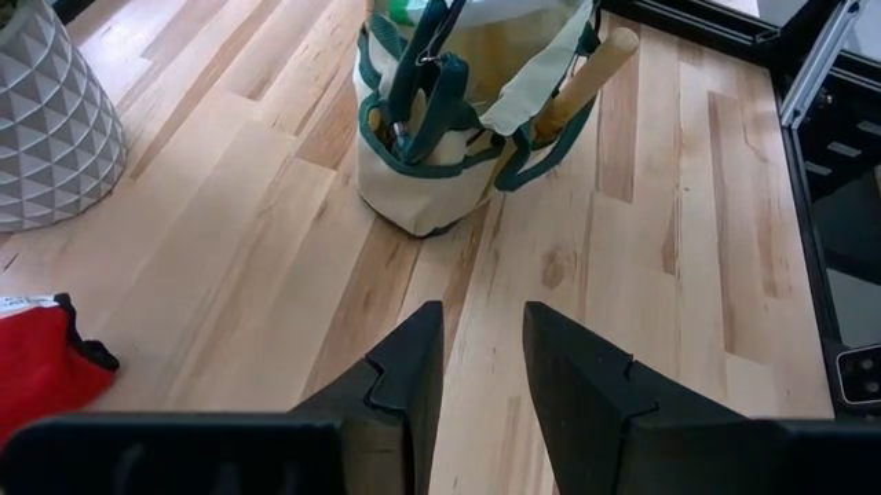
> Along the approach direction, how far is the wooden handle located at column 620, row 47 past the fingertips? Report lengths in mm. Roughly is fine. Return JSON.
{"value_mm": 155}
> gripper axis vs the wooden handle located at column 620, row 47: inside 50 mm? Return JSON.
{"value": false}
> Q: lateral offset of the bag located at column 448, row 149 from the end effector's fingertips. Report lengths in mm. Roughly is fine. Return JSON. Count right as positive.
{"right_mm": -8}
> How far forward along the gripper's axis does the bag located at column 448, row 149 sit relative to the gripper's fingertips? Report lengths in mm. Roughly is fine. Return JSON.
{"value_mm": 163}
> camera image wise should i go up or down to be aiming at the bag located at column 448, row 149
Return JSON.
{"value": "up"}
